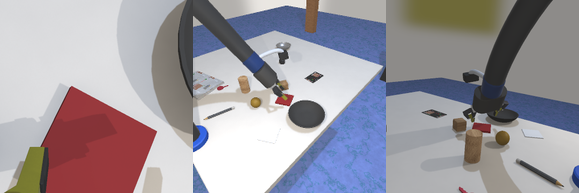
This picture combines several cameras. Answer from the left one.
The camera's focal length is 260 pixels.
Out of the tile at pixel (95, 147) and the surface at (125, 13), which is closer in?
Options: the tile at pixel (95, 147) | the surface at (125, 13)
the tile at pixel (95, 147)
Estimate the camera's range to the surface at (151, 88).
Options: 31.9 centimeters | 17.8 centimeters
17.8 centimeters
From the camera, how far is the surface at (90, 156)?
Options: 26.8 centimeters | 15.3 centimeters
15.3 centimeters
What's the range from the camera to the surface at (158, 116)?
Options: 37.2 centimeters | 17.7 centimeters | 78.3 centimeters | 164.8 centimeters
17.7 centimeters
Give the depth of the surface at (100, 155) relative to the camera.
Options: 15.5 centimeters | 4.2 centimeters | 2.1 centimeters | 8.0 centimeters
15.5 centimeters
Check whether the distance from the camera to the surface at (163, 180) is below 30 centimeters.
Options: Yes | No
Yes
